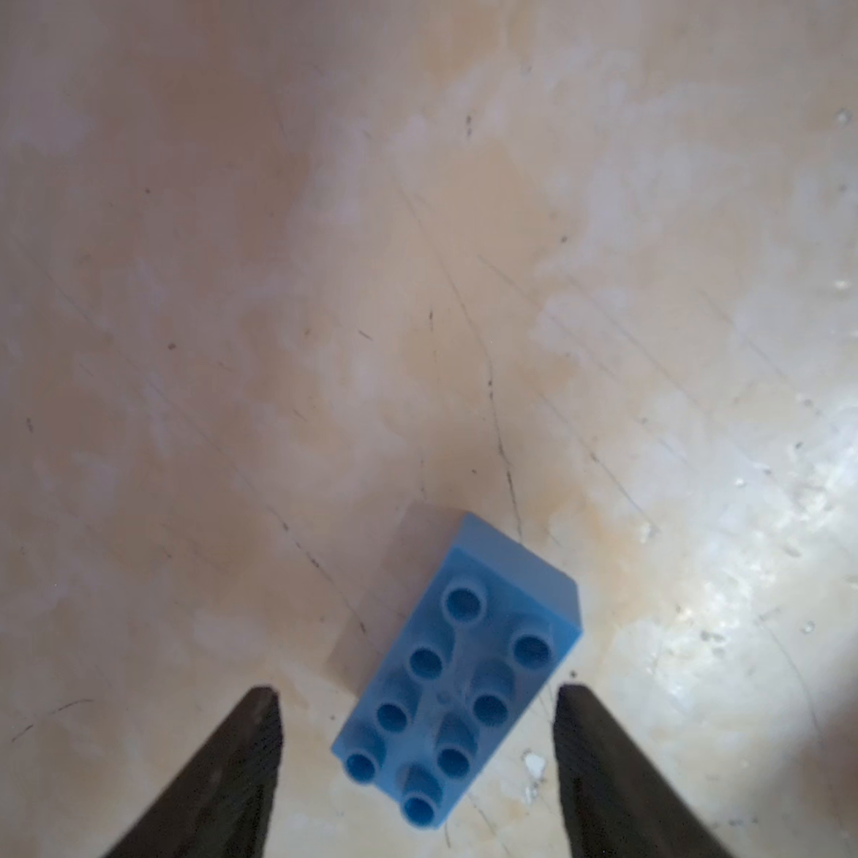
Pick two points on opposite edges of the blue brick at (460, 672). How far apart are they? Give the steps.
True size ~ 6.7 cm
Opposite edges: (384, 792), (536, 556)
Apparent size = sqrt((536 - 384)**2 + (792 - 556)**2) = 281 px
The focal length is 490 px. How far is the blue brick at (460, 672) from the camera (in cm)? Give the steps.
Depth = focal length * true size / apparent size = 490 * 6.7 / 281 = 11.7 cm
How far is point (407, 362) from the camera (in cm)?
11.8
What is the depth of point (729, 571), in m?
0.109
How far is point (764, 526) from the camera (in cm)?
10.6
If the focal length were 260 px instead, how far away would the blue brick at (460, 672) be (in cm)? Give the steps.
Depth = focal length * true size / apparent size = 260 * 6.7 / 281 = 6.2 cm
